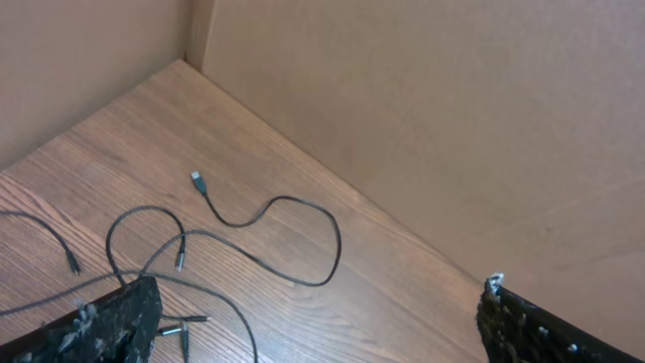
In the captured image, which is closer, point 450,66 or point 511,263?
point 450,66

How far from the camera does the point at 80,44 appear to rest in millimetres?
486

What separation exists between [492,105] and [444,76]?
0.081m

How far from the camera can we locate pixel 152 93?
2.128 ft

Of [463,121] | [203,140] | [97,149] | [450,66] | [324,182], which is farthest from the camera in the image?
[324,182]

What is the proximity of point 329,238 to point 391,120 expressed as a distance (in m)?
0.260

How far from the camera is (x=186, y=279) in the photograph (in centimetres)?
52.3

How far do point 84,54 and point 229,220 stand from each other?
13.61 inches

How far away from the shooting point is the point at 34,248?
463 millimetres

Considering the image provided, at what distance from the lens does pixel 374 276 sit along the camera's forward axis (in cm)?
66.1

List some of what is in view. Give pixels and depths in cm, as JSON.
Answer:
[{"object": "silvery plug", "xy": [198, 182], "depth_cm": 59.8}]

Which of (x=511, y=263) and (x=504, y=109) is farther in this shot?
(x=511, y=263)

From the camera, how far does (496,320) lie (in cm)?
8.6

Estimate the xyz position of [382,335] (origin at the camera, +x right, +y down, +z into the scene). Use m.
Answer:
(0.110, 0.287, 0.612)

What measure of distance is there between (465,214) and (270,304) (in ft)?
1.330

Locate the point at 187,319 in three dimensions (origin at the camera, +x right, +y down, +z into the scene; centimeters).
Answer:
(-20.8, 20.9, 49.8)

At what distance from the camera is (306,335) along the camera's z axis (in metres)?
0.558

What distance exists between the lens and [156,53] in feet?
2.141
